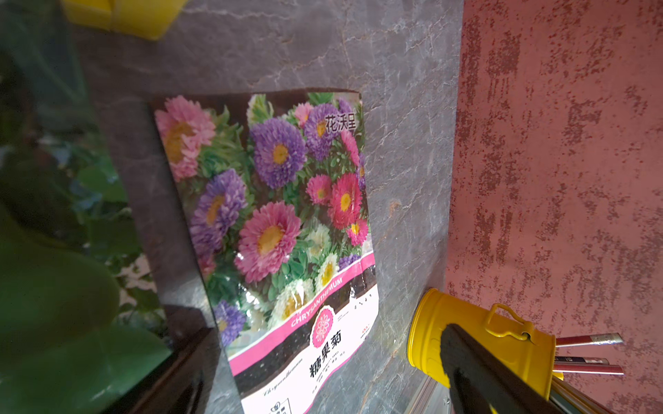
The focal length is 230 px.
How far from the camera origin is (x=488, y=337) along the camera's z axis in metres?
0.22

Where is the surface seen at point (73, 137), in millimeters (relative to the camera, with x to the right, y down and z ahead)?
(-67, -17, 61)

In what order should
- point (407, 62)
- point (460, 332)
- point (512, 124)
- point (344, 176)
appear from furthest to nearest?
point (512, 124) > point (407, 62) > point (344, 176) > point (460, 332)

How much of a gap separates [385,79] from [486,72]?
217 mm

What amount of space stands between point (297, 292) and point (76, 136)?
10.4 centimetres

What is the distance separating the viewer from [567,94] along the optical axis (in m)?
0.25

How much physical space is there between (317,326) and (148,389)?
0.310 feet

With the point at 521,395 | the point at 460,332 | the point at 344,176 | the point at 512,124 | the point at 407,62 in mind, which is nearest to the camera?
the point at 521,395

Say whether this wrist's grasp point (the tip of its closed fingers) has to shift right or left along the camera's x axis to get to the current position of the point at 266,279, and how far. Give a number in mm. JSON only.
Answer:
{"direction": "left", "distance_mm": 31}

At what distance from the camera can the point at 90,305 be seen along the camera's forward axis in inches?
2.74

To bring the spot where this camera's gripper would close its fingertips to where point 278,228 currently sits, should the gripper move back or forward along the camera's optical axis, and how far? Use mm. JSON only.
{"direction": "forward", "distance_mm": 21}

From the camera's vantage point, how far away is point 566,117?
0.837ft

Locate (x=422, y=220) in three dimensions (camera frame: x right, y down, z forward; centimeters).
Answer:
(9.7, 1.5, 24.4)

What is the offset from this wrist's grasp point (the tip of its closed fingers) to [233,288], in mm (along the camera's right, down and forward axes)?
(-42, -16, 7)

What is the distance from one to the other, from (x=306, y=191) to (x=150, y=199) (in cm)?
6.7

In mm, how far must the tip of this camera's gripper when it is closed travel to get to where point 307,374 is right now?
71

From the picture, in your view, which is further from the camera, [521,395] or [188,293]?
[188,293]

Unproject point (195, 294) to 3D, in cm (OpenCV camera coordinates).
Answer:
(-5.3, 3.3, 9.3)

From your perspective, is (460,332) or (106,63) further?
(460,332)

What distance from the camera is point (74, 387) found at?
70 millimetres

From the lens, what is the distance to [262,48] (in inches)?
3.86

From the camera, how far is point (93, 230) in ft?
0.22

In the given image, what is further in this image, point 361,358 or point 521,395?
point 361,358

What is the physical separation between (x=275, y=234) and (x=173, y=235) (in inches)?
1.69

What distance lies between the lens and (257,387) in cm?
11.9

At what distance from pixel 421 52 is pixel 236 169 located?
7.23 inches

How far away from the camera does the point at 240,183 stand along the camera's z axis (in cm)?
9.9
